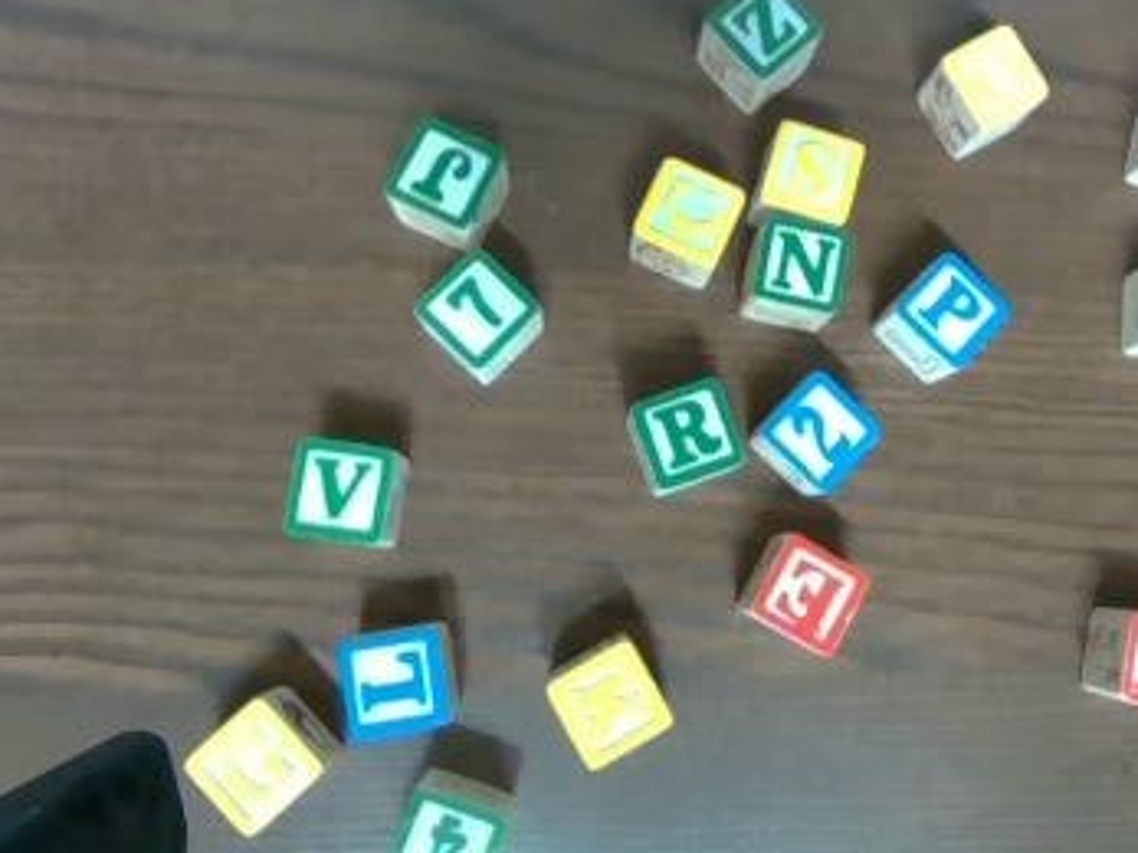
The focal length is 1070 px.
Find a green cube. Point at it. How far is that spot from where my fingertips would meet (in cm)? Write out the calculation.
Where the fingertips would meet: pixel (672, 797), depth ≈ 9.5 cm
Green cube: pixel (447, 188), depth ≈ 34.5 cm
Forward = object depth - fingertip depth = 34.5 - 9.5 = 25.0 cm
Right of the fingertips ≈ -7.5 cm
Down from the fingertips ≈ -10.9 cm
Straight-line distance = √(forward² + right² + down²) = √(25.0² + (-7.5)² + (-10.9)²) = 28.3 cm
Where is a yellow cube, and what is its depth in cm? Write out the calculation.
Pixel: (605, 697)
Edge pixels: (583, 656), (634, 748)
Apparent span = √((634 - 583)² + (748 - 656)²) = 105 px
True span ≈ 3.2 cm
Distance = focal length · true span / apparent span = 1070 · 3.2 / 105 = 32.6 cm
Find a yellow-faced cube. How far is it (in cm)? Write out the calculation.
Pixel: (818, 159)
Edge pixels: (766, 168), (853, 197)
Apparent span = √((853 - 766)² + (197 - 168)²) = 92 px
True span ≈ 3.1 cm
Distance = focal length · true span / apparent span = 1070 · 3.1 / 92 = 36.1 cm
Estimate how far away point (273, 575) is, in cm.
35.4
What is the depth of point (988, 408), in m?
0.386
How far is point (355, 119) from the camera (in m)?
0.376
